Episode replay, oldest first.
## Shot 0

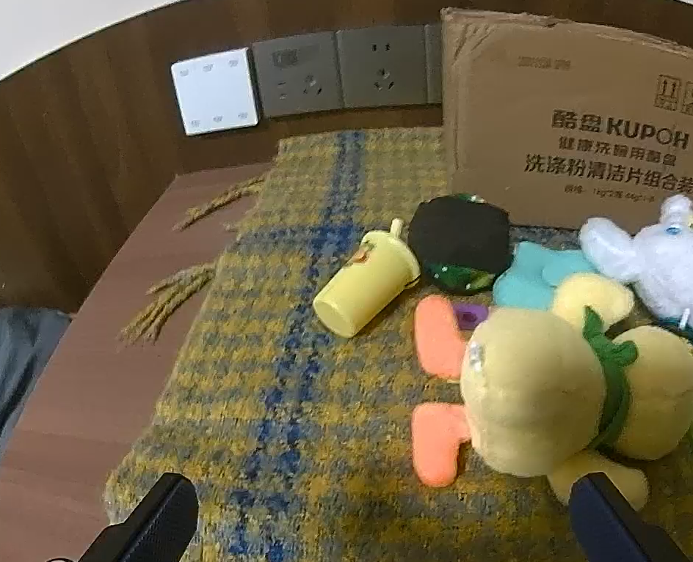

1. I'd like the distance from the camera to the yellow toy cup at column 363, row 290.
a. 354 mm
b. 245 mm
b.
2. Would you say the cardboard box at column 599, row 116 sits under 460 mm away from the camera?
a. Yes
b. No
a.
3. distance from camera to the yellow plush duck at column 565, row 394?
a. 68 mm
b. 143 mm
b.
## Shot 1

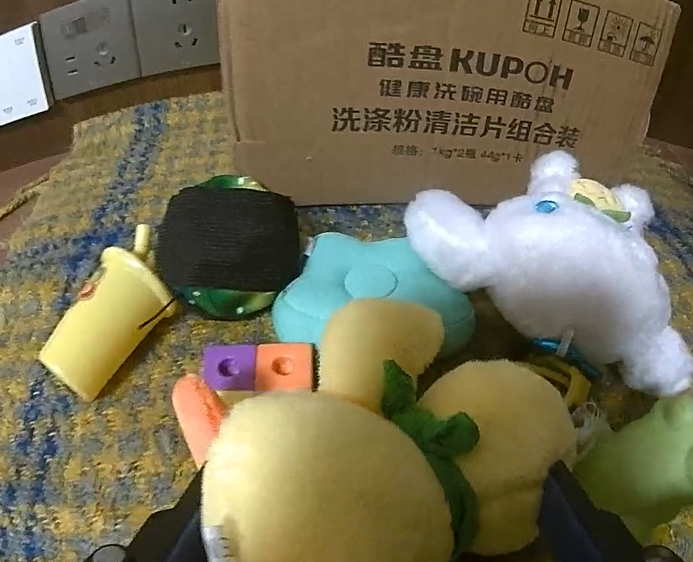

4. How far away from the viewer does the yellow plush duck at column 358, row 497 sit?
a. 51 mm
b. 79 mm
b.
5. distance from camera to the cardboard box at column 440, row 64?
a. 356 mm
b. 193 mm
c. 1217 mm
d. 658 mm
b.
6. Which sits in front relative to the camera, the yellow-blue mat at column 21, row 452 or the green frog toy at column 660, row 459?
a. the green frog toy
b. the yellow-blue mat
a.
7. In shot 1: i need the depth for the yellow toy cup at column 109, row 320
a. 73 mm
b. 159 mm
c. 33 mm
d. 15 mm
b.
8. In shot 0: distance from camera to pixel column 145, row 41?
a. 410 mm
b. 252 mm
a.
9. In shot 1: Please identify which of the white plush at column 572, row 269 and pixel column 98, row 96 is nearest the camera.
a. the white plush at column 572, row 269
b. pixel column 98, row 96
a.
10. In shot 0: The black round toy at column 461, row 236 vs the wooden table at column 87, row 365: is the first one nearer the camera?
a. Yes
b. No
a.
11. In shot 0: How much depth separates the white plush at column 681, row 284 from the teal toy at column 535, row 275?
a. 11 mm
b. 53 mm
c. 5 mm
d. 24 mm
b.
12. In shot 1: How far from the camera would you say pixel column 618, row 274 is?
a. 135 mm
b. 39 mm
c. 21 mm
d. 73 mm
a.
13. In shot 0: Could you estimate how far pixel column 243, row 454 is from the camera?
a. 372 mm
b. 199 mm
b.
